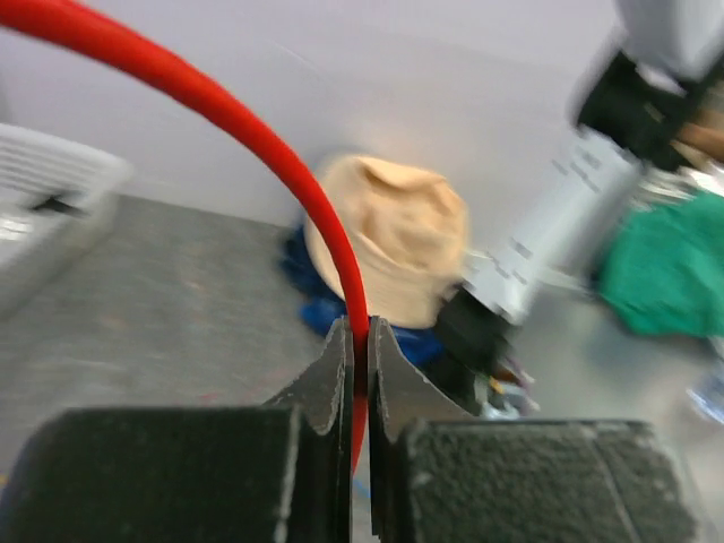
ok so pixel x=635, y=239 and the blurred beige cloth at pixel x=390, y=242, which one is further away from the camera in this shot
pixel x=635, y=239

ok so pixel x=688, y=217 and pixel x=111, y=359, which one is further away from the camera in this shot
pixel x=688, y=217

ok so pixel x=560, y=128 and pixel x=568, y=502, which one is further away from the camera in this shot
pixel x=560, y=128

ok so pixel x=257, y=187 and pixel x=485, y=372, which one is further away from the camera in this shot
pixel x=257, y=187

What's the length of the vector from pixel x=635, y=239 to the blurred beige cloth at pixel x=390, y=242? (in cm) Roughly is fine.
46

